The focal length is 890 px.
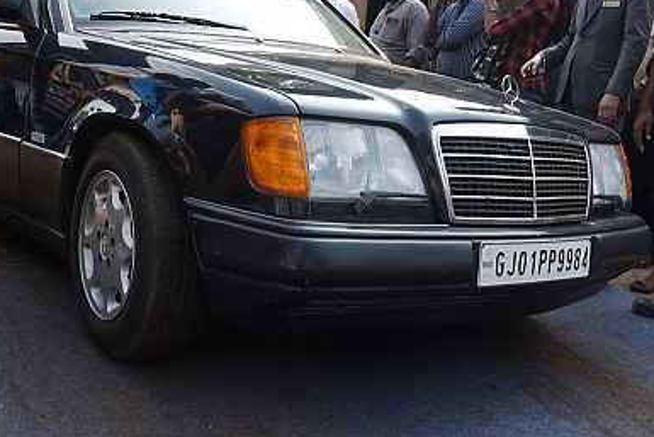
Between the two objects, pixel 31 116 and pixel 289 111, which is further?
pixel 31 116

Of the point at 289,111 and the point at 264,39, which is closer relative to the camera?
the point at 289,111

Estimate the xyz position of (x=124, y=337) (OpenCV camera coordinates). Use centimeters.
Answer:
(-63, 37, 286)

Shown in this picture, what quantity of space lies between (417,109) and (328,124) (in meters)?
0.31

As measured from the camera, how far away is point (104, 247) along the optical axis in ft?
9.73

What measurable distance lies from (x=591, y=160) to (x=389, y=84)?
79 centimetres

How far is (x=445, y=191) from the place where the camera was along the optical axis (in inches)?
102

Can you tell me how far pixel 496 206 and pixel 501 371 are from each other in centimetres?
81

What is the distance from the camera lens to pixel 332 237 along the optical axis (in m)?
2.38

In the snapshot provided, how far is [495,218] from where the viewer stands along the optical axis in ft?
8.80

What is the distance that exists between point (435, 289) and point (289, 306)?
42 cm

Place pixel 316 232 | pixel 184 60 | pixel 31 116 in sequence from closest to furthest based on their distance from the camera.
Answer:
1. pixel 316 232
2. pixel 184 60
3. pixel 31 116

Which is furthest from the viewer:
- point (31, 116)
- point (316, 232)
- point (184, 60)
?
point (31, 116)

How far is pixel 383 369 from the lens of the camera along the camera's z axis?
10.3 feet

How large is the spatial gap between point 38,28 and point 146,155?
0.93 m

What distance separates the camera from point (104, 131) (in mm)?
3065

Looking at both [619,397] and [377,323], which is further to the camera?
[619,397]

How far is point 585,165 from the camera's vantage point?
9.99 ft

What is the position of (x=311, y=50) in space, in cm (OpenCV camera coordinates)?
(-5, -66, 353)

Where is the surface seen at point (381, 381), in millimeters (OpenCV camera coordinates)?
(188, 558, 3031)

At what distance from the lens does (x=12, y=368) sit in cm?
294

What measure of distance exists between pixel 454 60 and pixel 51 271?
3638mm

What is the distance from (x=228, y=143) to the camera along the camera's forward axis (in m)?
2.50
